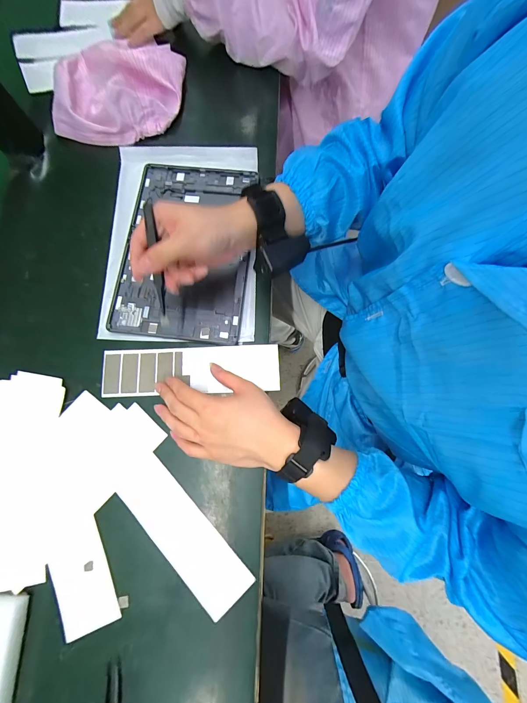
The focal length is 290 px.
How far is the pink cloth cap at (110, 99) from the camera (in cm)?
44.5
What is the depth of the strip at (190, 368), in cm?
36.0
